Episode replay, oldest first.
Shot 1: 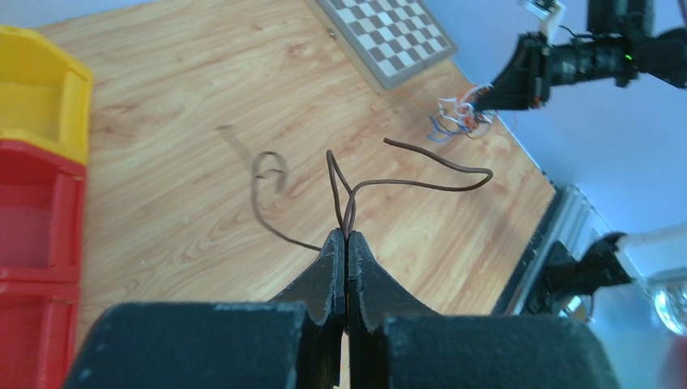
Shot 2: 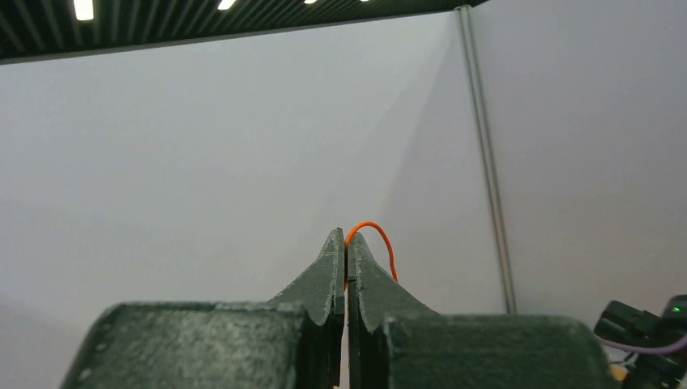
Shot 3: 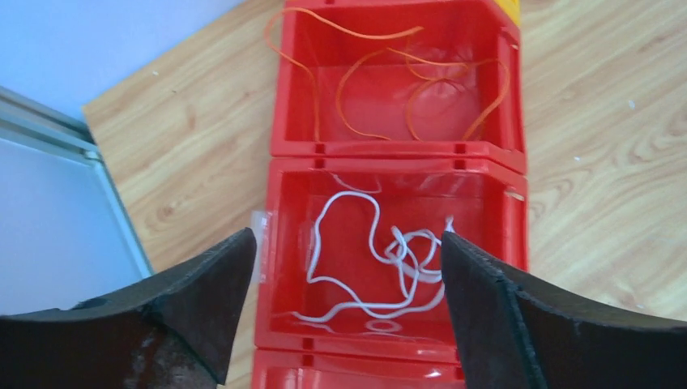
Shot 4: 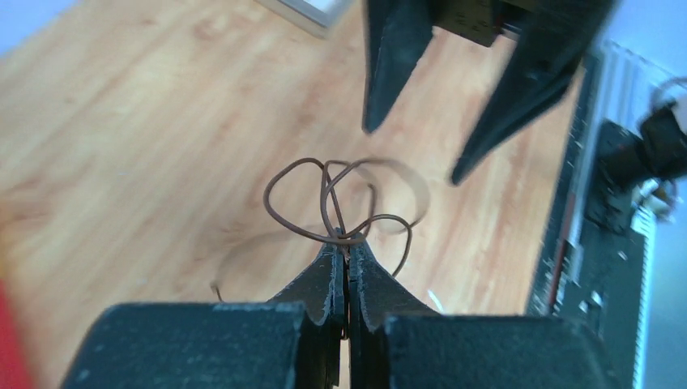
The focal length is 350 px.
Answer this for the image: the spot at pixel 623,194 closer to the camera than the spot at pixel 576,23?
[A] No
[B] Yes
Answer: [A] No
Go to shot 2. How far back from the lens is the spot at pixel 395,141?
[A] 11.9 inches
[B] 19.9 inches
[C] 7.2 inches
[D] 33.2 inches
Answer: [D] 33.2 inches
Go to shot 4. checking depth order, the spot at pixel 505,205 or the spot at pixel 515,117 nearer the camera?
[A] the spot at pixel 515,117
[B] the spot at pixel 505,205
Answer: [A] the spot at pixel 515,117
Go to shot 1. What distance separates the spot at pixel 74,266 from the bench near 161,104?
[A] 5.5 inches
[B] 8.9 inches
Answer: [B] 8.9 inches
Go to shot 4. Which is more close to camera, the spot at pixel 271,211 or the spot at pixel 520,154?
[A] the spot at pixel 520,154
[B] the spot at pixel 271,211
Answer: [B] the spot at pixel 271,211
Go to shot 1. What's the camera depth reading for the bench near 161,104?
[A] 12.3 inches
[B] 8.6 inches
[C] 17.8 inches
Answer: [C] 17.8 inches
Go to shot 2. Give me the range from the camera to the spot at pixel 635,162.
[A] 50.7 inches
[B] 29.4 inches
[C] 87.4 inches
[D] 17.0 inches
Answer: [B] 29.4 inches
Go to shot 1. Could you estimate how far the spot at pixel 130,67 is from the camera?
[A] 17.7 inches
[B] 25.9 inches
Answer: [A] 17.7 inches
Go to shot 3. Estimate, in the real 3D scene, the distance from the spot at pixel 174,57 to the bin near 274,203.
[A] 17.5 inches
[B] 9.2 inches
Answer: [B] 9.2 inches
